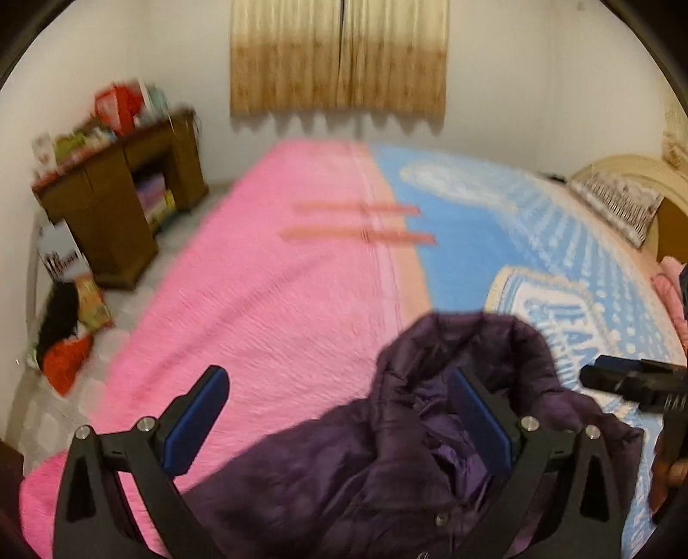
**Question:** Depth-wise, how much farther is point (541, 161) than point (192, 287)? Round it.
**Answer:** 1.1 m

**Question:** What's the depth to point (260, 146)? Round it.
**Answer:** 1.6 m

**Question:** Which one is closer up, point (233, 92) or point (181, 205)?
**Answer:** Point (233, 92)

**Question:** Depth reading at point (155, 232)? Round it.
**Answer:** 1.3 m

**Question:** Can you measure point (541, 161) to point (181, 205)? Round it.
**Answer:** 2.8 m

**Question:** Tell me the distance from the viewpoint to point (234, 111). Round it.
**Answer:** 1.4 m

